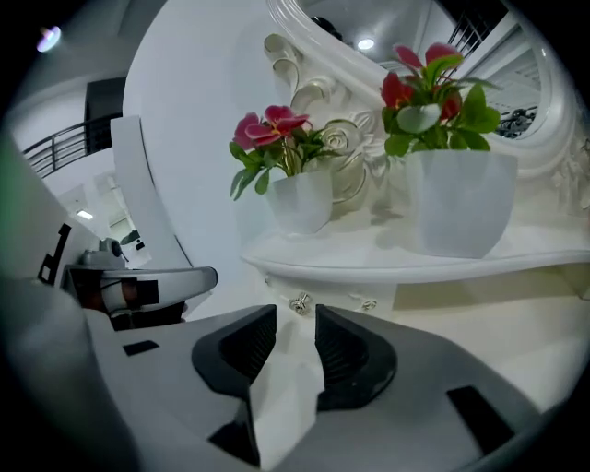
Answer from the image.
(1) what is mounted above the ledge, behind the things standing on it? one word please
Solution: mirror
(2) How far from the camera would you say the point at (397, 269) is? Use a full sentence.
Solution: The point at (397, 269) sits 77 millimetres from the camera.
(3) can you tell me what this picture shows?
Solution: a gray gripper with black fingertips is facing a white shelf that holds two white pots of red and pink flowers, with an ornate white-framed mirror behind them.
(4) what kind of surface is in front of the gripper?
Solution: it's a glossy white ledge with a curved edge, set against ornate white molding.
